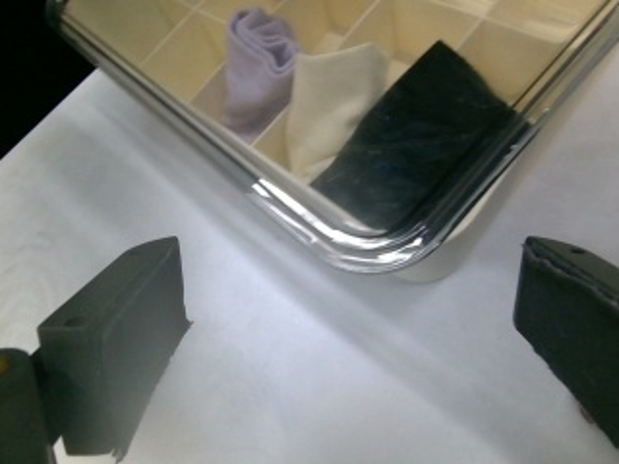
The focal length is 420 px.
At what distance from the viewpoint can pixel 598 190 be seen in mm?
207

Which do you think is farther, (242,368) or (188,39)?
(188,39)

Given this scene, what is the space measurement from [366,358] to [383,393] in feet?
0.059

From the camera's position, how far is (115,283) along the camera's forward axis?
0.255 ft

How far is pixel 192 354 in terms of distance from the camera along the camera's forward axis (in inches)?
9.36

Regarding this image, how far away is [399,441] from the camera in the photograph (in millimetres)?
191

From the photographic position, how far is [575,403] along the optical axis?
0.579ft

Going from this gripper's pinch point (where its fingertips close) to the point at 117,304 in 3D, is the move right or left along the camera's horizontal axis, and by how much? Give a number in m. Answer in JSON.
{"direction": "left", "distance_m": 0.042}

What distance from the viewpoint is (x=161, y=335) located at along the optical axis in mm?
83

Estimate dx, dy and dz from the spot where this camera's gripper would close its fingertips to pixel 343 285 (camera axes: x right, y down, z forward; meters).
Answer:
(0.009, 0.022, 0.115)

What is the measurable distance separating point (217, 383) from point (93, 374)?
17.5 centimetres

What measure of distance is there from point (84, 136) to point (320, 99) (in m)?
0.229

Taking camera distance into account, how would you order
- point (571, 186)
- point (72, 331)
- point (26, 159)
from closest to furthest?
point (72, 331)
point (571, 186)
point (26, 159)

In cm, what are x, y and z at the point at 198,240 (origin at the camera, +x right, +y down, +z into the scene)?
(-7.0, 0.5, 26.6)

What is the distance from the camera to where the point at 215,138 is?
7.63 inches

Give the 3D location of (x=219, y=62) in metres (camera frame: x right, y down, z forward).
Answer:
(-0.067, -0.125, 0.311)

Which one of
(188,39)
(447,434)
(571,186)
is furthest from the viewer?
(188,39)

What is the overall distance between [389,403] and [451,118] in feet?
0.431

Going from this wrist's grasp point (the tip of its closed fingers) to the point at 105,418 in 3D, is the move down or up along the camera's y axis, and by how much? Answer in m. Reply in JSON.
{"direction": "down", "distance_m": 0.023}

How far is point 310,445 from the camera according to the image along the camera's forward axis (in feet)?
0.663

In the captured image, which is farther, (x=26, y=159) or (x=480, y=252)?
(x=26, y=159)

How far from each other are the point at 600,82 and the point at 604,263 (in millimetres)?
200

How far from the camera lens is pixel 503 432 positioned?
0.594 feet

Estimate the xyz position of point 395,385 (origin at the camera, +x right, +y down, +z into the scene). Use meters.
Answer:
(0.041, 0.074, 0.201)

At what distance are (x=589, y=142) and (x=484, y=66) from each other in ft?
0.222

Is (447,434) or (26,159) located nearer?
(447,434)

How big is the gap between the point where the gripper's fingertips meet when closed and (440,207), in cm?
4.9
